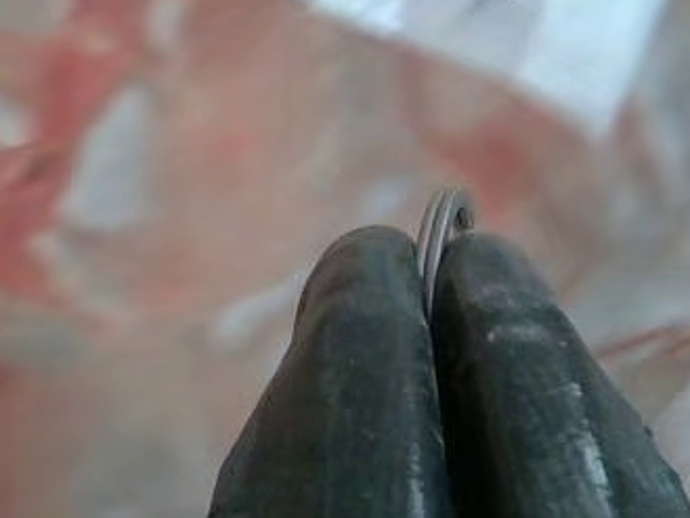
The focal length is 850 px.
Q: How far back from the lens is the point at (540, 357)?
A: 2.7 in
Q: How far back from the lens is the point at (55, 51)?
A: 6.8 in
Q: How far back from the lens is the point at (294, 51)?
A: 7.4 in
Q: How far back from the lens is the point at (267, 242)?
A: 8.1 in
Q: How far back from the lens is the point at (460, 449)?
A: 2.6 in
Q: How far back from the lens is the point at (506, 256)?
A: 3.3 in
